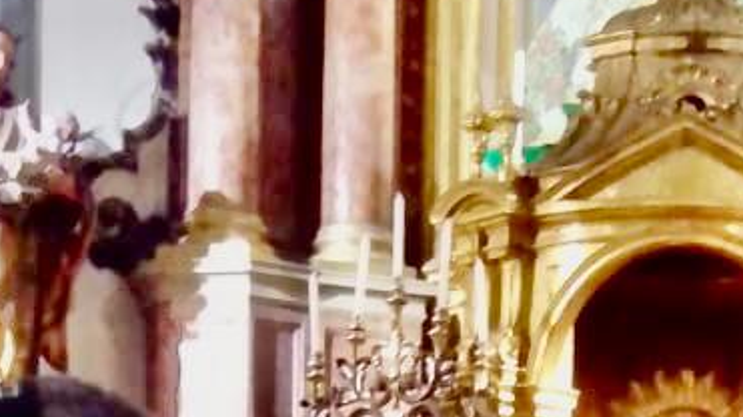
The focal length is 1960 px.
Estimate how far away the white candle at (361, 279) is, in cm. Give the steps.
Edges: (364, 232), (360, 326)
Real size ~ 29.3 cm
Size in the image = sqrt((364 - 360)**2 + (326 - 232)**2) = 94 px
Distance from the camera = focal length * real size / size in the image = 1960 * 29.3 / 94 = 610.9 cm
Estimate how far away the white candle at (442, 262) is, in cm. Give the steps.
Edges: (443, 219), (441, 307)
Real size ~ 27.6 cm
Size in the image = sqrt((443 - 441)**2 + (307 - 219)**2) = 88 px
Distance from the camera = focal length * real size / size in the image = 1960 * 27.6 / 88 = 614.7 cm
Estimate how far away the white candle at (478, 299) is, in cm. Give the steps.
Edges: (480, 257), (480, 341)
Real size ~ 26.3 cm
Size in the image = 341 - 257 = 84 px
Distance from the camera = focal length * real size / size in the image = 1960 * 26.3 / 84 = 613.7 cm
